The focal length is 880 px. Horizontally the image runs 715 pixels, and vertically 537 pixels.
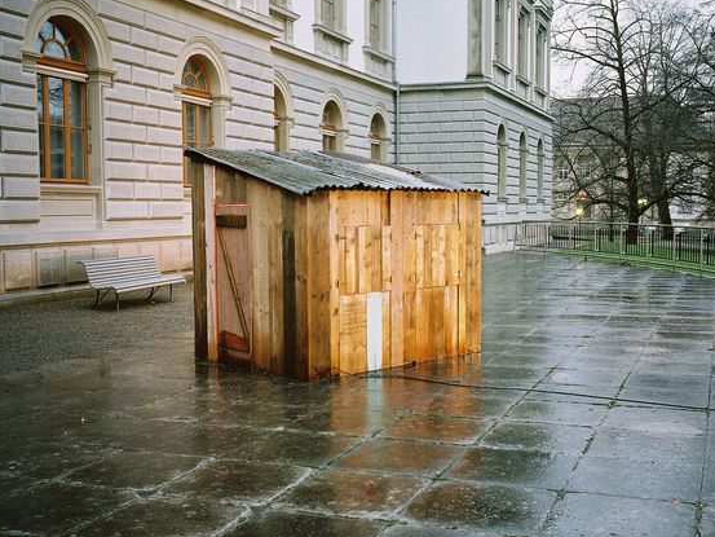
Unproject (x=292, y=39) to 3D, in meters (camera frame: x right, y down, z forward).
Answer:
(-1.83, -6.52, 25.04)

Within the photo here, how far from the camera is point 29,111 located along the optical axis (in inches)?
568

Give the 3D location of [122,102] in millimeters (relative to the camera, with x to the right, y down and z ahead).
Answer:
(-4369, -3081, 16540)

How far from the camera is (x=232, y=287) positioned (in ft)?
30.1

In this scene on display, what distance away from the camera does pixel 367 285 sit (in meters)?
8.73

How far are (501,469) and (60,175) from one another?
12.1 metres

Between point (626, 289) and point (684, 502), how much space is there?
14431 millimetres

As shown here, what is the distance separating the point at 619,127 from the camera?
153 ft

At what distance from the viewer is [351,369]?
8.62 meters

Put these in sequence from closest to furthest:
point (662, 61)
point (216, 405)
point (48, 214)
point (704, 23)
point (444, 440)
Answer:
point (444, 440)
point (216, 405)
point (48, 214)
point (704, 23)
point (662, 61)

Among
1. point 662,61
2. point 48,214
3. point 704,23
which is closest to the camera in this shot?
point 48,214

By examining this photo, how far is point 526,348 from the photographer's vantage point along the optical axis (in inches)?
412

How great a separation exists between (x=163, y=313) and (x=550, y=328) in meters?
5.81

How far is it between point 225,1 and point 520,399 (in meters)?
14.5

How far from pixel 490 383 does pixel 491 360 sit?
132cm

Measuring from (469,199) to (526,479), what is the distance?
5070mm

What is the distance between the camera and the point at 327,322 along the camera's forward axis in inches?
331

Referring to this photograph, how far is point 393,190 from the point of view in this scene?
8933 millimetres

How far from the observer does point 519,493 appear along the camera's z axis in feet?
16.6

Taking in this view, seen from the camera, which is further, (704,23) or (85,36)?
(704,23)

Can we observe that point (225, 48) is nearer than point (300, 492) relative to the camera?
No

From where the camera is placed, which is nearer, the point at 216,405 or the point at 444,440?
the point at 444,440

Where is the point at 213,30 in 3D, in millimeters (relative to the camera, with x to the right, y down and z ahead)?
(-3107, -5166, 19185)
